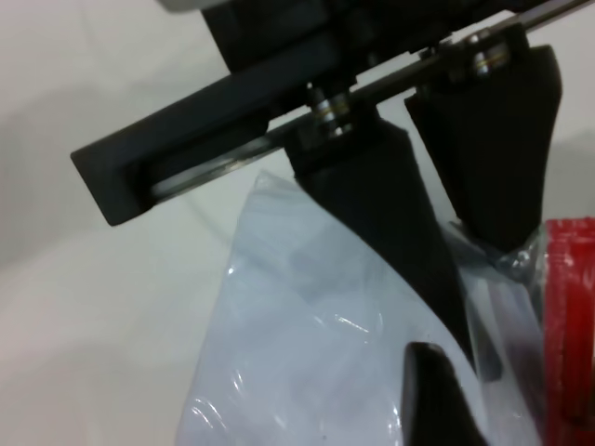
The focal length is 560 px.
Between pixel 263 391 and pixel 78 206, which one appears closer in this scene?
pixel 263 391

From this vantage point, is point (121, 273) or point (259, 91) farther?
point (121, 273)

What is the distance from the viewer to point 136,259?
328 mm

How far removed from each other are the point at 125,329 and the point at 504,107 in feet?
0.807

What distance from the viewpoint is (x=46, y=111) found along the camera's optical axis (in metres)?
0.390

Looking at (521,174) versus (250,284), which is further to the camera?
(250,284)

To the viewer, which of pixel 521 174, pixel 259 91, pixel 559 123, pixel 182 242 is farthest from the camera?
pixel 182 242

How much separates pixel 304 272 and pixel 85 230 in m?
0.147

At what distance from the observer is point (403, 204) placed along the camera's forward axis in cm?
13.4

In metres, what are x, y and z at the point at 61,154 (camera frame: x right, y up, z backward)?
(-0.151, 0.048, -0.373)

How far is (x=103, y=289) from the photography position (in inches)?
12.96

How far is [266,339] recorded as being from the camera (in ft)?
0.928

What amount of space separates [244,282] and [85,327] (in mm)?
101

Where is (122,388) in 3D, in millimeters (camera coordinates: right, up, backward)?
(-91, -87, -306)

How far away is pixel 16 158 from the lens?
386mm

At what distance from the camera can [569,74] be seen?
0.276 metres

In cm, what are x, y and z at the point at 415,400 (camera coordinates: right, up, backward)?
(2.2, -3.1, -10.1)

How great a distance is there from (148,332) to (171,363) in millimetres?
24

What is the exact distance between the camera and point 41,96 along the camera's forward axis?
0.397m

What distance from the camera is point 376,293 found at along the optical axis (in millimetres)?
273

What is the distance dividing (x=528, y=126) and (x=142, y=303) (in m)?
0.238

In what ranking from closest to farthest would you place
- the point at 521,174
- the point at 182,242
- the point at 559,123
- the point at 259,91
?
the point at 259,91, the point at 521,174, the point at 559,123, the point at 182,242

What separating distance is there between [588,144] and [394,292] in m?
0.111
